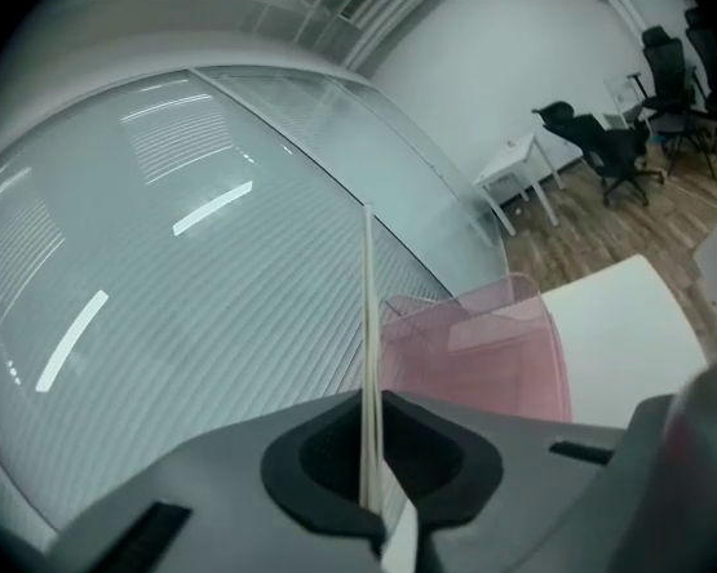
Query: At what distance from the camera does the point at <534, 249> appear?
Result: ~1.463m
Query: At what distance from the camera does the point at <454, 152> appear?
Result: ~2.193m
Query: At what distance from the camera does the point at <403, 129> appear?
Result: ~1.511m
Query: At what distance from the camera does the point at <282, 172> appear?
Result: ~0.517m
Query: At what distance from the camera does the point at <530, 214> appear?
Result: ~1.804m
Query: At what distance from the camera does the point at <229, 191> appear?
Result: ~0.405m
